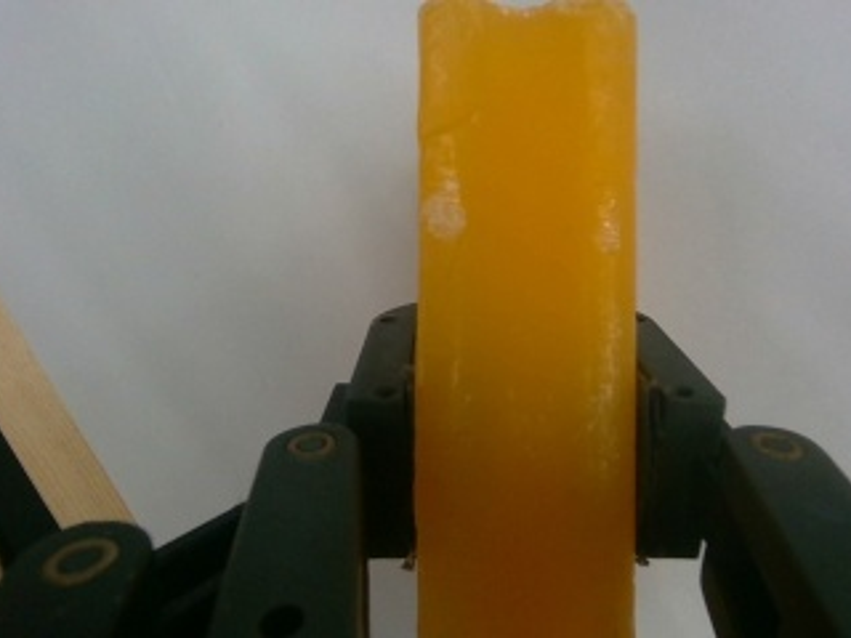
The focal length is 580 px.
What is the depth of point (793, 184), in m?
0.14
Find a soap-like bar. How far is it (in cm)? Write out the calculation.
Position in the image: (525, 487)
Edges: (418, 319), (634, 319)
Size in pixels = 634 - 418 = 216 px
Physical size: about 3.0 cm
Depth = focal length * physical size / size in pixels = 580 * 3.0 / 216 = 8.1 cm
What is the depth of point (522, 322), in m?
0.08
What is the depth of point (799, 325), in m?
0.14
